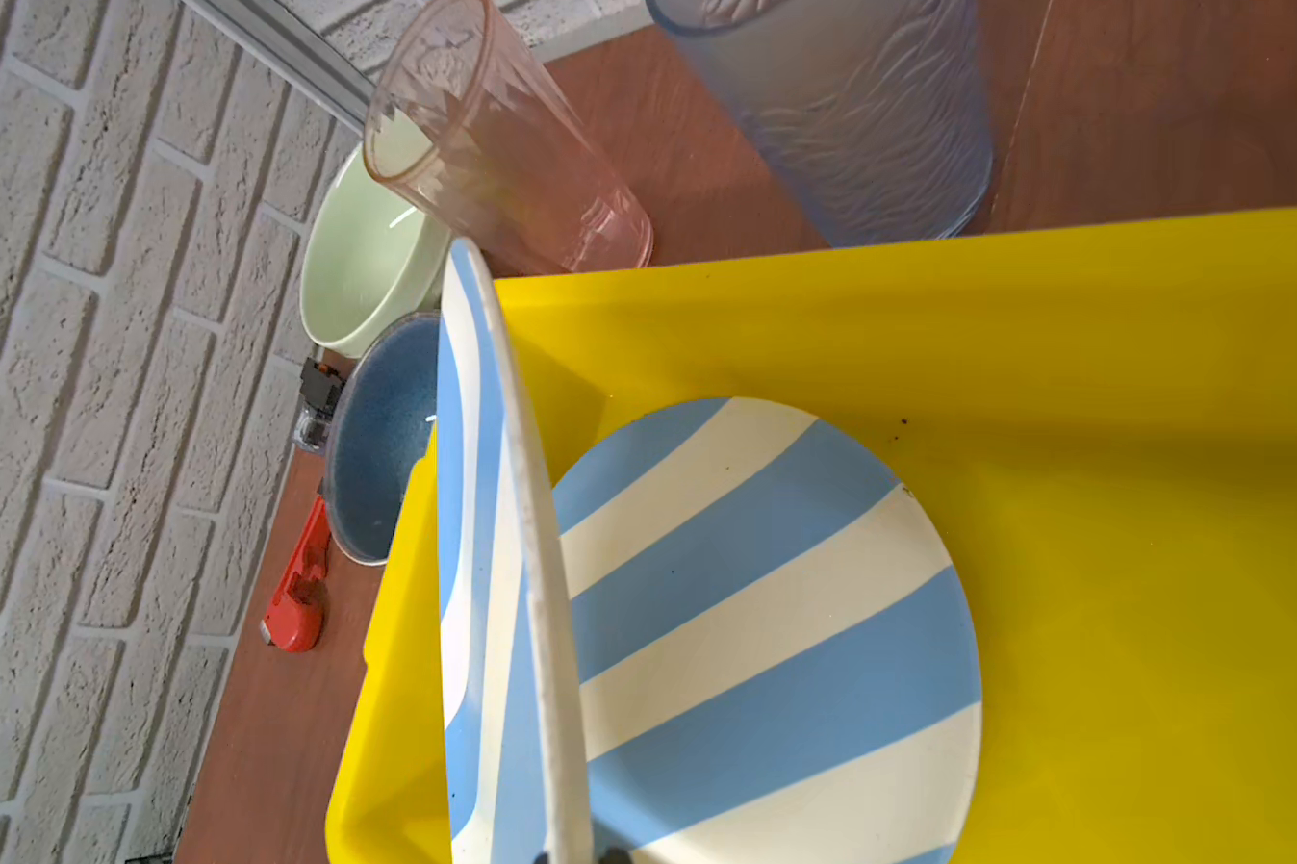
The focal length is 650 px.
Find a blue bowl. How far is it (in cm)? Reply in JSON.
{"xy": [390, 397], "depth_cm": 41.8}
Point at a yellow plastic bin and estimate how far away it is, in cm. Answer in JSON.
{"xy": [1205, 425], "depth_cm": 19.1}
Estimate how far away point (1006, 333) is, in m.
0.179
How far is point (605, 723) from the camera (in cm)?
26.2
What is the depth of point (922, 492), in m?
0.243
